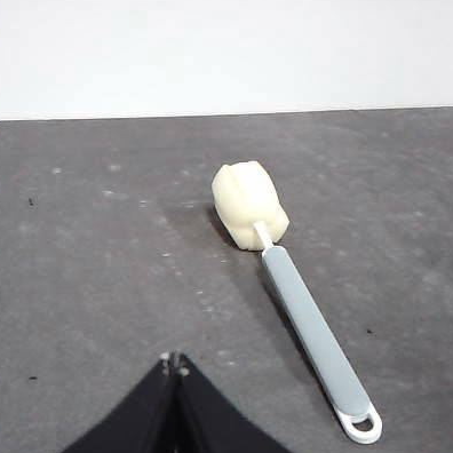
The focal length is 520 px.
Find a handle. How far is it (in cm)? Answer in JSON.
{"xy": [352, 406], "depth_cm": 27.8}
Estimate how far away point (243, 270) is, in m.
0.412
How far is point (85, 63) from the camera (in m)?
0.693
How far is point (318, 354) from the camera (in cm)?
30.7
